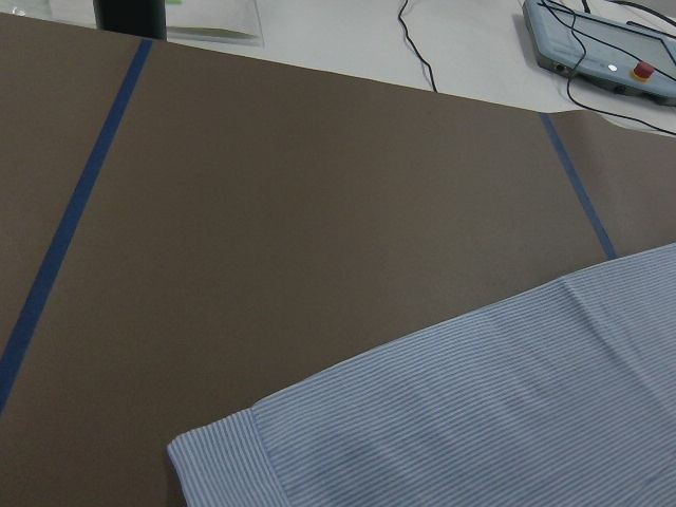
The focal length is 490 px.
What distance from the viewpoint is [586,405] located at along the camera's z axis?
1.003ft

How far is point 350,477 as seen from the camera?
24.5cm

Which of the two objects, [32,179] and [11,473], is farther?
[32,179]

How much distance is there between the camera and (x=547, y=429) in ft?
0.948

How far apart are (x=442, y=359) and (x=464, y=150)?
0.223 m

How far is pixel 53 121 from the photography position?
1.164 ft

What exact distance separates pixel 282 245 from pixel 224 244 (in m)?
0.038

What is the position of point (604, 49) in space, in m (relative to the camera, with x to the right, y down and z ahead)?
(0.464, -0.362, 0.854)

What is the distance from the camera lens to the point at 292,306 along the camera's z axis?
0.304 m

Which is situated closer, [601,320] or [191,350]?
[191,350]

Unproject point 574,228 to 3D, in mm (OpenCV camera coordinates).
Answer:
(198, -23, 413)

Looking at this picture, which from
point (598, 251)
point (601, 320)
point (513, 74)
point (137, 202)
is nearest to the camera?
point (137, 202)

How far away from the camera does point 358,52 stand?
729 millimetres

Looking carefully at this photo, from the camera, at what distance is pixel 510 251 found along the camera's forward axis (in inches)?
14.87

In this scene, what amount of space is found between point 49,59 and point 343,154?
0.251 m

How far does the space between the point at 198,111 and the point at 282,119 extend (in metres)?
0.069

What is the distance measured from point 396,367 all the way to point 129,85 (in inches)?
12.17

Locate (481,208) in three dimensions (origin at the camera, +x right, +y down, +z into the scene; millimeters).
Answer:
(117, -39, 402)

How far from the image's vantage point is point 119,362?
258mm

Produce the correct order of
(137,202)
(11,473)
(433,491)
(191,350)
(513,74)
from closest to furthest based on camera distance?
(11,473) → (433,491) → (191,350) → (137,202) → (513,74)

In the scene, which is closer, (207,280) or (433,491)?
(433,491)

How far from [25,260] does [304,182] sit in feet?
0.622

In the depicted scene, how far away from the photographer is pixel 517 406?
0.294 m
